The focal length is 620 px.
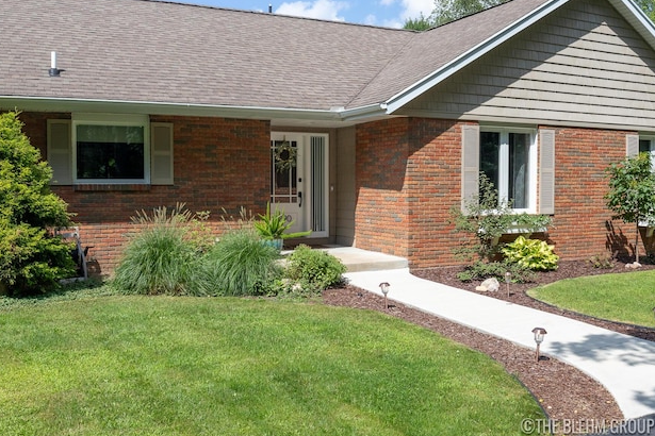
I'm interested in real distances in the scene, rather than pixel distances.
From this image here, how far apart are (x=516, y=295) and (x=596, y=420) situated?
473 cm

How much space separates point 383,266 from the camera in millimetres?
10710

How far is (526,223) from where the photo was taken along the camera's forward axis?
37.1 feet

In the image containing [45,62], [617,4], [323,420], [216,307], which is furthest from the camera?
[617,4]

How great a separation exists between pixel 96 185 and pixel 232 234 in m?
2.66

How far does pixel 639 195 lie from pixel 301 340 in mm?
8555

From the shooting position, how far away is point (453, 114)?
1103 centimetres

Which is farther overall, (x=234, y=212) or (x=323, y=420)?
(x=234, y=212)

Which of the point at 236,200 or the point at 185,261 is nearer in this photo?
the point at 185,261

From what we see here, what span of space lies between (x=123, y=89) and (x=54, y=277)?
3.29 metres

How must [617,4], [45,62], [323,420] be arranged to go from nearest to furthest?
[323,420], [45,62], [617,4]

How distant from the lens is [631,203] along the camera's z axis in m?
12.1

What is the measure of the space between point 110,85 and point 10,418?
6852 mm

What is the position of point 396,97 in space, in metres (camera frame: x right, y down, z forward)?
(1.11, -1.95, 9.97)

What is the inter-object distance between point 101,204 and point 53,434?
669 cm

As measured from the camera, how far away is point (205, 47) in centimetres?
1255

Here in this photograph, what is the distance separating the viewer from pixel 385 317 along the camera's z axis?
746 centimetres

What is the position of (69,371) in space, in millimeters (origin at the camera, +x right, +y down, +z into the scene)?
(-2170, 1296, 5206)

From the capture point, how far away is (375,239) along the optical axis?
1182 centimetres

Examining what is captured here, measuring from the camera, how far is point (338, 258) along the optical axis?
10366 mm

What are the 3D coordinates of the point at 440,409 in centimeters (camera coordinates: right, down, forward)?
(83, 141, 455)

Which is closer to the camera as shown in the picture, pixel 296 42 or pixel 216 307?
pixel 216 307

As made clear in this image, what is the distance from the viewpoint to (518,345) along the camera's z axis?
644cm
